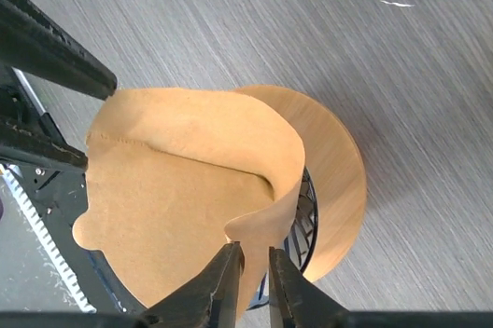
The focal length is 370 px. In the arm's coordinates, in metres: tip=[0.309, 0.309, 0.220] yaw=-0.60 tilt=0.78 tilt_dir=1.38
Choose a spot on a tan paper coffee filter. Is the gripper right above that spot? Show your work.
Tan paper coffee filter: pixel (194, 170)
Spot straight below the gripper: (254, 252)
Error right in the image ~ -0.039 m
Error up in the image ~ 0.031 m
Image right, in the arm's axes = (cos(yaw), sin(yaw)) = (cos(-0.60), sin(-0.60)) = (0.825, -0.565)
Image up, in the arm's axes = (-sin(yaw), cos(yaw)) = (0.565, 0.825)
Move = error right * image right + error up * image up = -0.039 * (0.825, -0.565) + 0.031 * (0.565, 0.825) = (-0.015, 0.048) m
Target = tip + move = (0.309, 0.309) + (-0.015, 0.048) = (0.294, 0.357) m
Length of the move = sqrt((-0.015)**2 + 0.048**2) = 0.050 m
Lined up (within 0.02 m)? 0.050 >= 0.02, so no
